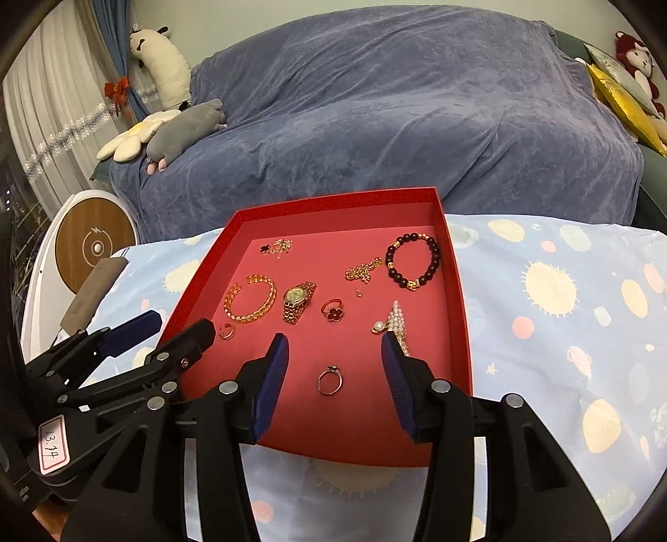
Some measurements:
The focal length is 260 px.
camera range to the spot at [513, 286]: 195 mm
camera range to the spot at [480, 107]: 569 mm
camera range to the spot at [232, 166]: 738 mm
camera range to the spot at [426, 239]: 251 mm
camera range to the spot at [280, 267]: 283 mm
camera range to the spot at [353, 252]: 270 mm
